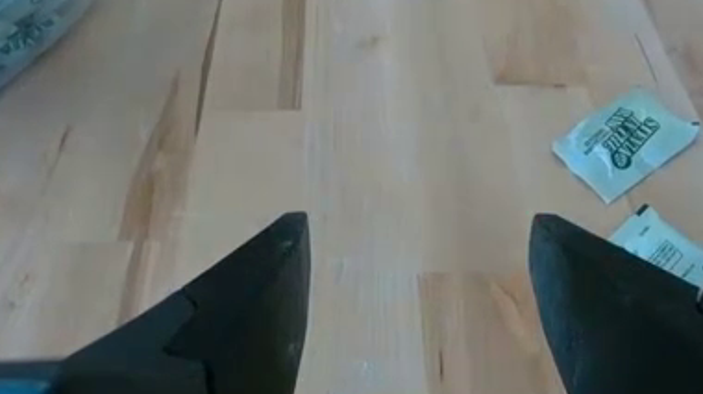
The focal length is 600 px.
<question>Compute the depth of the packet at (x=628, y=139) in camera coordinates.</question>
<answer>0.254 meters</answer>
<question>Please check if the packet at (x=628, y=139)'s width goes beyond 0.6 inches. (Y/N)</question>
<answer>Y</answer>
